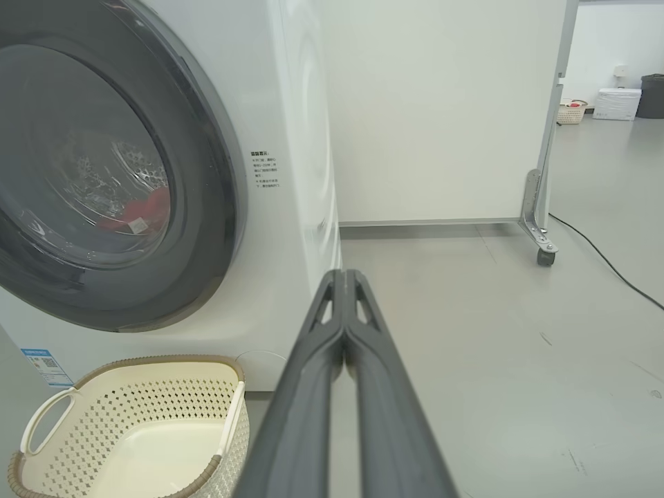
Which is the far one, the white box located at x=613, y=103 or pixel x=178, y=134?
the white box located at x=613, y=103
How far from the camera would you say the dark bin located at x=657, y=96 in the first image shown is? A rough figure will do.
221 centimeters
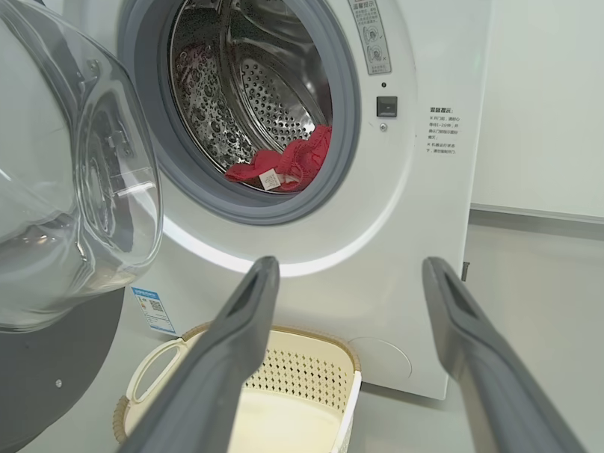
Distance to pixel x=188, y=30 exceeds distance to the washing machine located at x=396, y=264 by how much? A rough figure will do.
14 centimeters
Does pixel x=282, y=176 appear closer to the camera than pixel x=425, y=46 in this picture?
nope
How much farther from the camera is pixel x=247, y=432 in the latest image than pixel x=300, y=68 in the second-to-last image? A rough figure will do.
15 centimeters
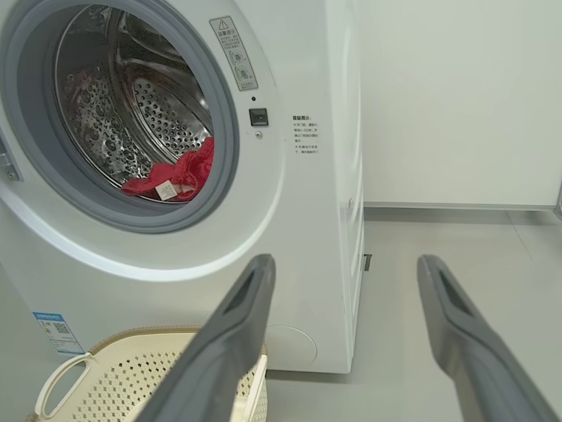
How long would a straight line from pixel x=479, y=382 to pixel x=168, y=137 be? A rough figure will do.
81 centimeters
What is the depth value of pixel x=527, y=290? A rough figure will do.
75 centimeters
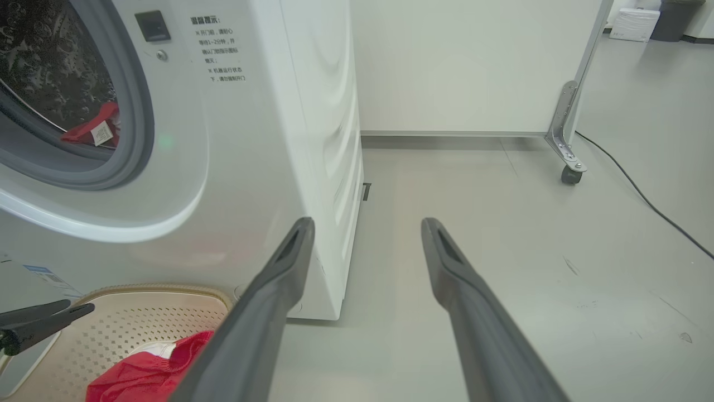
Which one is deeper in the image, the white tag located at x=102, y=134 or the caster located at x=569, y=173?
the caster
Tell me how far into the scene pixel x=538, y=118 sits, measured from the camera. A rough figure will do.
77 centimeters
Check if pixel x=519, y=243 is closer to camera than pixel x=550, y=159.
yep
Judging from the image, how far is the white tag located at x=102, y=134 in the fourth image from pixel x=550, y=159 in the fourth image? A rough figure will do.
102 centimeters
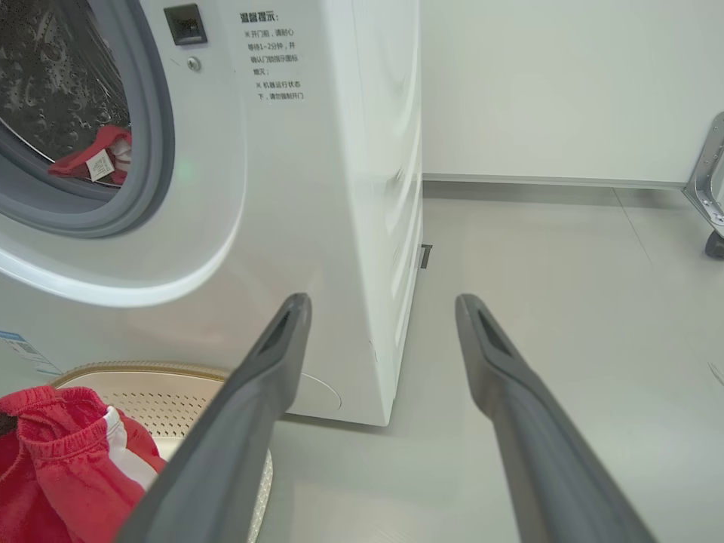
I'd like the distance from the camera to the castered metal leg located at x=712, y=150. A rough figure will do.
68 centimeters
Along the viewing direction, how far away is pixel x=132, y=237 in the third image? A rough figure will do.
57 centimeters
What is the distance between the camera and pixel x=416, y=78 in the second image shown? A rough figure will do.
32 centimeters
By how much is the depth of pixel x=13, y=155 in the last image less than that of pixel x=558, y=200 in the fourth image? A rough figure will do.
30 centimeters
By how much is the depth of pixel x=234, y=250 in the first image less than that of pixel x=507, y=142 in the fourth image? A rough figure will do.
50 centimeters
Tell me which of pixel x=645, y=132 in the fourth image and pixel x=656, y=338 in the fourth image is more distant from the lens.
pixel x=645, y=132 in the fourth image
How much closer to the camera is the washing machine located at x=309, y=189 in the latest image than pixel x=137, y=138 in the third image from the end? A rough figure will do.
53 centimeters
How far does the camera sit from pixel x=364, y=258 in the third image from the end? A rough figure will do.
93 centimeters
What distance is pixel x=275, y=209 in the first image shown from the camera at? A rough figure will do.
42 centimeters
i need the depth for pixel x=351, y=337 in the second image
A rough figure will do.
52 centimeters
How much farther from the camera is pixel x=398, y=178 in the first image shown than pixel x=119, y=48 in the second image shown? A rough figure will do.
53 centimeters
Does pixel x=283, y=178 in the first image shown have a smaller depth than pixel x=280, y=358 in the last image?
nope
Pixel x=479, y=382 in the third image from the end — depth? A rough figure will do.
6 centimeters
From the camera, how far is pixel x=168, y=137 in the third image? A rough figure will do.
81 centimeters
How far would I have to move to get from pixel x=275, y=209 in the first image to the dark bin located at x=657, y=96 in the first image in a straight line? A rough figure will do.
305 centimeters
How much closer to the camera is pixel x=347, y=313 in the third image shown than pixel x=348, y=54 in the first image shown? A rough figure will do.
28 centimeters
